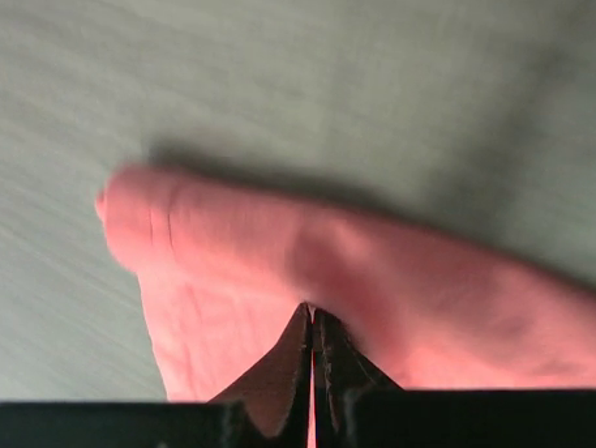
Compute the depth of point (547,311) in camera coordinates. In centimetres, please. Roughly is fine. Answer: Roughly 11 centimetres.
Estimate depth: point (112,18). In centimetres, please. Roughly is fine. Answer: About 14 centimetres from the camera.
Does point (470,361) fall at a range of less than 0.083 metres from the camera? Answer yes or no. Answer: No
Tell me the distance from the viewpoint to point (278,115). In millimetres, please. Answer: Point (278,115) sits about 126 millimetres away.
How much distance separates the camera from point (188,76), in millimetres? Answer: The camera is 134 millimetres from point (188,76).
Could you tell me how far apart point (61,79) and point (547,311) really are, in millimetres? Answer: approx 150 millimetres
